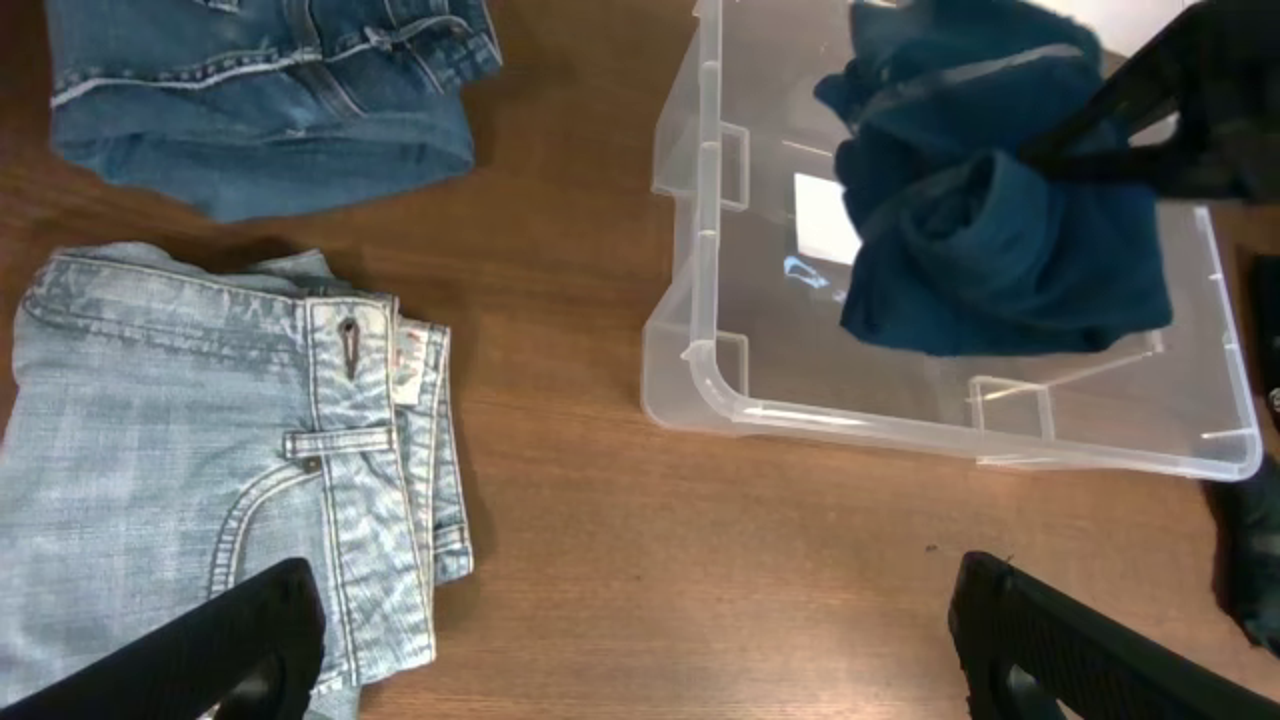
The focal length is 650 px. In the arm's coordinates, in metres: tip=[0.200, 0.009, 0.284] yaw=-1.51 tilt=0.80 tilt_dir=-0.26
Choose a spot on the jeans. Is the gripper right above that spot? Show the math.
Jeans: at (255, 107)
Where the gripper would land: (476, 563)
Offset right in the picture ≈ -0.136 m
Offset up in the picture ≈ 0.226 m
Picture right, in the arm's axes = (cos(yaw), sin(yaw)) = (cos(-1.51), sin(-1.51)) = (0.061, -0.998)
Picture up, in the arm's axes = (-sin(yaw), cos(yaw)) = (0.998, 0.061)
Move = offset right × picture right + offset up × picture up = -0.136 × (0.061, -0.998) + 0.226 × (0.998, 0.061) = (0.217, 0.150) m
Target = tip + move = (0.200, 0.009) + (0.217, 0.150) = (0.417, 0.159) m
Length of the move = √(0.217² + 0.150²) = 0.264 m
Lined up (within 0.02 m)? 0.264 ≥ 0.02, so no
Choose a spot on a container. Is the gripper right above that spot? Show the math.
Container: at (757, 371)
Where the gripper would land: (476, 563)
Offset right in the picture ≈ 0.183 m
Offset up in the picture ≈ 0.132 m
Picture right, in the arm's axes = (cos(yaw), sin(yaw)) = (cos(-1.51), sin(-1.51)) = (0.061, -0.998)
Picture up, in the arm's axes = (-sin(yaw), cos(yaw)) = (0.998, 0.061)
Move = offset right × picture right + offset up × picture up = 0.183 × (0.061, -0.998) + 0.132 × (0.998, 0.061) = (0.143, -0.175) m
Target = tip + move = (0.200, 0.009) + (0.143, -0.175) = (0.343, -0.166) m
Length of the move = √(0.143² + (-0.175)²) = 0.226 m
Lined up (within 0.02 m)? 0.226 ≥ 0.02, so no
